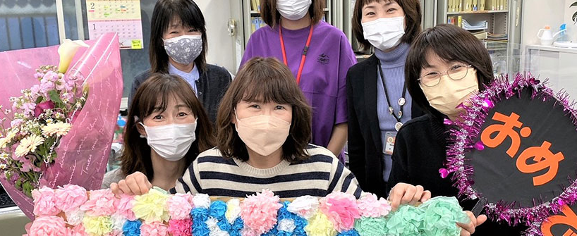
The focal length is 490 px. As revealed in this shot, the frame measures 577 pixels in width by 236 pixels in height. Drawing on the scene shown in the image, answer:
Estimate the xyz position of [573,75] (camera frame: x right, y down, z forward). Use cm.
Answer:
(261, -39, 448)

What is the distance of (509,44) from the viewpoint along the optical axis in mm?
5299

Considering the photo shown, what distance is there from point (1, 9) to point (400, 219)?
4586 millimetres

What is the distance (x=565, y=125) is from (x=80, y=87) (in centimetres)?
126

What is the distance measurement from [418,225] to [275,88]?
23.1 inches

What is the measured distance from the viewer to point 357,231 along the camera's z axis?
1181 mm

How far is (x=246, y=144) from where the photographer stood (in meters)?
1.50

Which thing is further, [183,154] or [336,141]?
[336,141]

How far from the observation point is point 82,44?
59.4 inches

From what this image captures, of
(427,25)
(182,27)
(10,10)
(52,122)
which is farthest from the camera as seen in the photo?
(427,25)

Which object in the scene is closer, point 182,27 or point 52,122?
point 52,122

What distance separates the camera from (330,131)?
223cm

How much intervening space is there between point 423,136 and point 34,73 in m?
1.19

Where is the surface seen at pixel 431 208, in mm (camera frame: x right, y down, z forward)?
(330, 209, 1134)

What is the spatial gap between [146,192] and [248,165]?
380mm

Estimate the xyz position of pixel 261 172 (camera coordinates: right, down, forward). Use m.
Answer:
(-0.08, 0.17, 1.52)

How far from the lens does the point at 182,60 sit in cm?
210

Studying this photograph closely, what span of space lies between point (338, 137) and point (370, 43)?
1.52 ft

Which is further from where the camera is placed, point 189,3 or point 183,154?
point 189,3

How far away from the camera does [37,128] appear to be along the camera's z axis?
1301 mm

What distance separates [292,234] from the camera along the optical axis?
1.19 metres

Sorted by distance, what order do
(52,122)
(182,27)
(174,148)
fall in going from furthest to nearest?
(182,27), (174,148), (52,122)

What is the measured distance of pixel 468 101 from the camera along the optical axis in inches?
46.3
